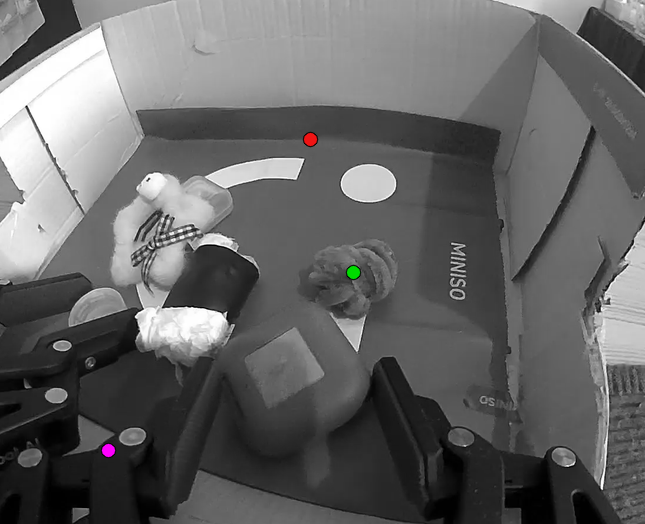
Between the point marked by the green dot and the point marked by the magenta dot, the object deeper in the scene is the point marked by the green dot.
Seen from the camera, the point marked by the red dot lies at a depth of 9 in.
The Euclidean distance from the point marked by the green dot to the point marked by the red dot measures 5 in.
